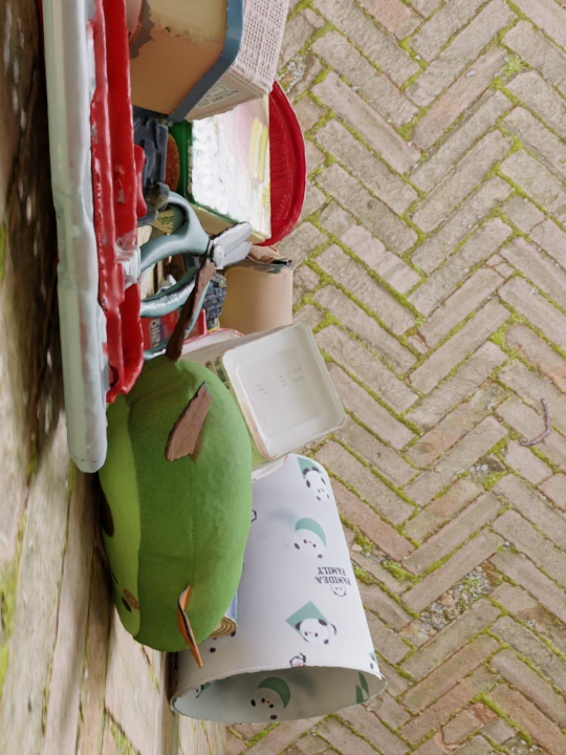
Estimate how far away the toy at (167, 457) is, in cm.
55.6
